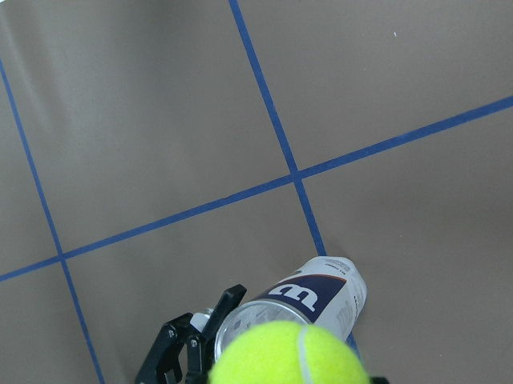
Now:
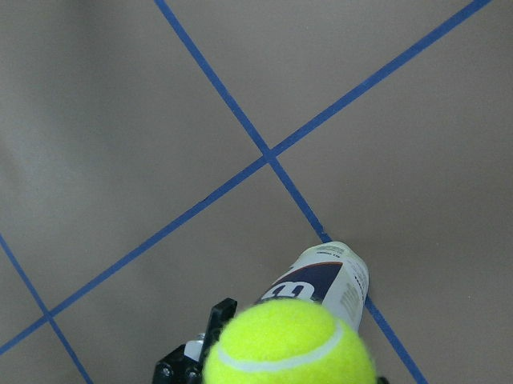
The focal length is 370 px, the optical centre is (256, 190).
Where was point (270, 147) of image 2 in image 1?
[299, 169]
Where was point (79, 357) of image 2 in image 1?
[80, 300]
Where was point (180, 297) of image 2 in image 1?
[182, 276]
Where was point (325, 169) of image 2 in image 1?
[343, 203]
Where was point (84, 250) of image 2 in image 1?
[107, 210]
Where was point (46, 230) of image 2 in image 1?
[78, 181]
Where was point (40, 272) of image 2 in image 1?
[64, 217]
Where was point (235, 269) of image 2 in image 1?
[237, 266]
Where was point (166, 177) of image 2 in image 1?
[197, 167]
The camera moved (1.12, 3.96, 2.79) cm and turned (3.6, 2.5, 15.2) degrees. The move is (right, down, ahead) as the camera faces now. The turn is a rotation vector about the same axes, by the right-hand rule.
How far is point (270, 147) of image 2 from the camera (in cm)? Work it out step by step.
Same point in image 1: (299, 169)
Lens distortion: small
Corrected for the turn = (299, 169) rotated by (-3.6, -2.5, -15.2) degrees = (279, 184)
Shift in y = 184 − 147 = 37 px
Pixels from centre = 184 − 190 = -6 px
Depth = (focal length × move down − pixels from centre × move ahead) / shift = (370 × 3.96 − (-6) × 2.79) / 37 = (1465.2 − (-16.74)) / 37 = 1481.94 / 37 = 40.1 cm
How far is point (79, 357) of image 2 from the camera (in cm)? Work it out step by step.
Same point in image 1: (80, 300)
Lens distortion: small
Corrected for the turn = (80, 300) rotated by (-3.6, -2.5, -15.2) degrees = (95, 375)
Shift in y = 375 − 357 = 18 px
Pixels from centre = 375 − 190 = 185 px
Depth = (focal length × move down − pixels from centre × move ahead) / shift = (370 × 3.96 − 185 × 2.79) / 18 = (1465.2 − 516.15) / 18 = 949.05 / 18 = 52.7 cm
